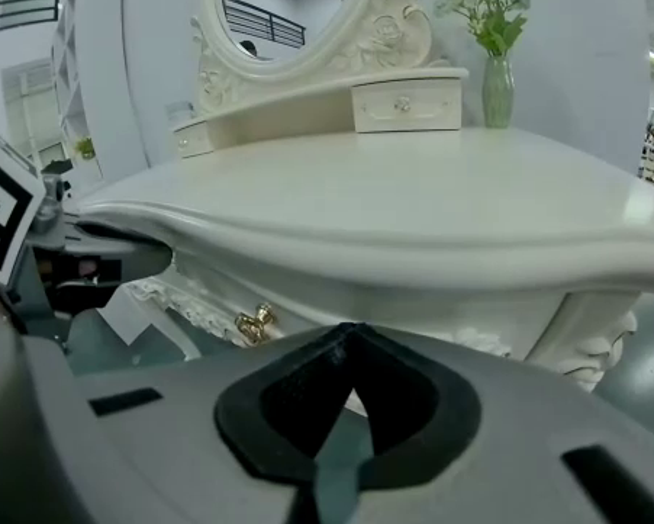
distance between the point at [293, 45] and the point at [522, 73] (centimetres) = 51
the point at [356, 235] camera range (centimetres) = 8
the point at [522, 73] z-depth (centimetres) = 21
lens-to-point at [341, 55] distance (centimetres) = 32
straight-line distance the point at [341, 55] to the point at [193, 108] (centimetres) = 53
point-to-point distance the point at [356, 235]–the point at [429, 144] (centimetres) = 18
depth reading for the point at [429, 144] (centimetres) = 18
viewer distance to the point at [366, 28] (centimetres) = 26
